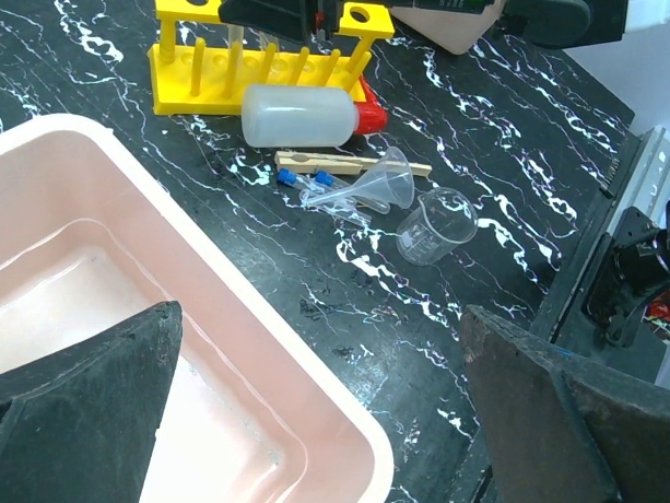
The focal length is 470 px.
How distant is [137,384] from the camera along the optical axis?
113 millimetres

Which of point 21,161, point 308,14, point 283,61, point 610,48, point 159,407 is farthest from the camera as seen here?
point 610,48

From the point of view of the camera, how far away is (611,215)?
62.9 cm

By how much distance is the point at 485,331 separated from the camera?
0.126m

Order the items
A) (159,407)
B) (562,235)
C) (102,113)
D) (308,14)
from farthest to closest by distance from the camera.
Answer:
1. (562,235)
2. (102,113)
3. (308,14)
4. (159,407)

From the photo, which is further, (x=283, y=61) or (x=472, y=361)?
(x=283, y=61)

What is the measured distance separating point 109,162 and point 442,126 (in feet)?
1.371

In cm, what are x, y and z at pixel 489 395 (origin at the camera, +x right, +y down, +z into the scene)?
(4.0, 3.7, 12.3)

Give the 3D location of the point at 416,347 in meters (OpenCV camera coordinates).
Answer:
(0.079, 0.092, 0.456)

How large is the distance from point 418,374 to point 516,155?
1.069ft

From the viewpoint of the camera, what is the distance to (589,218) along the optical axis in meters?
0.611

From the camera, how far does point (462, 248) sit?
52.2 cm

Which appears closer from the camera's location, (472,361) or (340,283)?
(472,361)

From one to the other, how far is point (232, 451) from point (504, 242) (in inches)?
14.50

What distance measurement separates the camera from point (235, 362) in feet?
1.119

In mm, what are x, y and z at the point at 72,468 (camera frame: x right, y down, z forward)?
(-48, 40, 85)

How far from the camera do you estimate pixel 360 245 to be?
0.479m

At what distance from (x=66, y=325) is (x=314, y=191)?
0.827 feet

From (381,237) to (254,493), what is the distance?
264 millimetres

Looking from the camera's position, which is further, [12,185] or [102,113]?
[102,113]

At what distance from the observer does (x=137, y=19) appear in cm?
49.1

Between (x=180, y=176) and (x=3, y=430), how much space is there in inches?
15.64

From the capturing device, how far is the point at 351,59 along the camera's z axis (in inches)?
20.31
